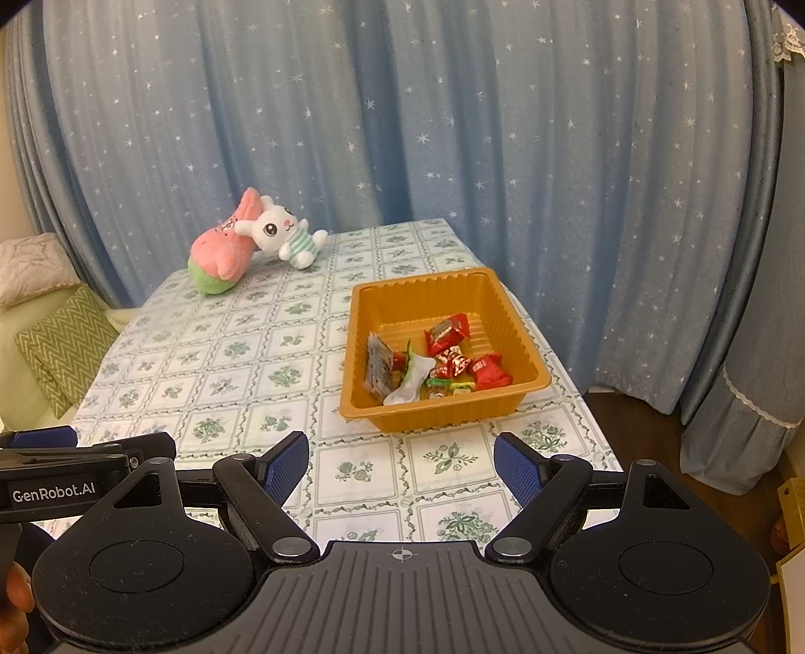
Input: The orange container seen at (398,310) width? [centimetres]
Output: Around 21.5 centimetres
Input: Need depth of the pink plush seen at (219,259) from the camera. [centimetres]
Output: Around 69.4 centimetres
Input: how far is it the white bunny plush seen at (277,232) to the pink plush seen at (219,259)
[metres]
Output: Around 0.136 metres
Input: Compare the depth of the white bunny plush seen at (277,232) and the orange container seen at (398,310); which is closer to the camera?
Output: The orange container
